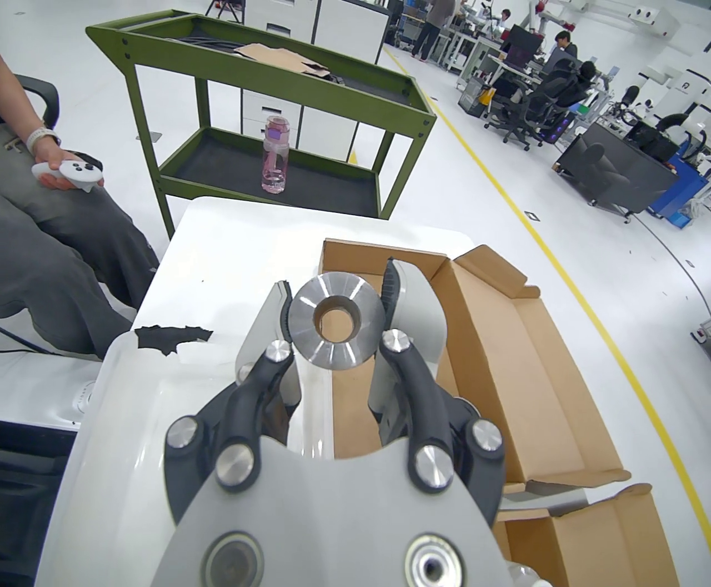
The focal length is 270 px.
1. What depth does the camera see the surface at (574, 215) at? (Unit: cm)
241.6cm
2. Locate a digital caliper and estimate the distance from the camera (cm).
Not in view
3. Find a pink drinking bottle. Give the pixel, then the depth in cm.
(274, 163), 80.5cm
